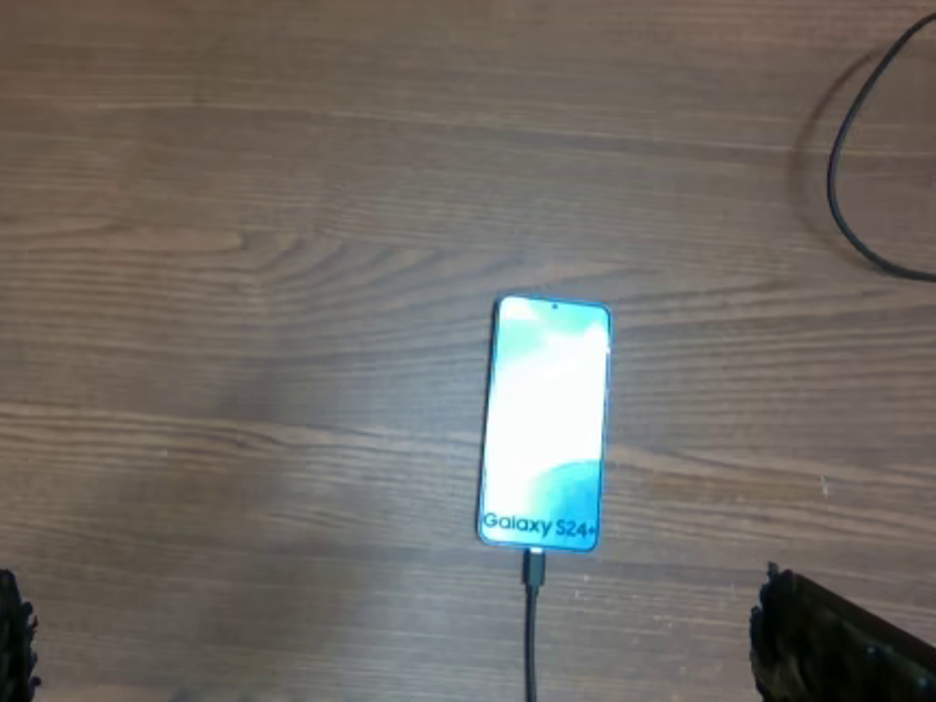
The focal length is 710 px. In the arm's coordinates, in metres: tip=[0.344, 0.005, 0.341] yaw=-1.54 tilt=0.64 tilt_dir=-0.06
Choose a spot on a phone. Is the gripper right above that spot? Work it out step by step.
Phone: at (552, 337)
Where the gripper would land: (334, 518)
Gap right in the image ~ 0.137 m
Gap up in the image ~ 0.114 m
Image right, in the arm's axes = (cos(yaw), sin(yaw)) = (cos(-1.54), sin(-1.54)) = (0.031, -1.000)
Image up, in the arm's axes = (-sin(yaw), cos(yaw)) = (1.000, 0.031)
Move = gap right * image right + gap up * image up = 0.137 * (0.031, -1.000) + 0.114 * (1.000, 0.031) = (0.118, -0.133) m
Goal = tip + move = (0.344, 0.005) + (0.118, -0.133) = (0.462, -0.128) m
Distance to move = sqrt(0.118**2 + (-0.133)**2) = 0.178 m
Lined up (within 0.02 m)? 0.178 >= 0.02, so no
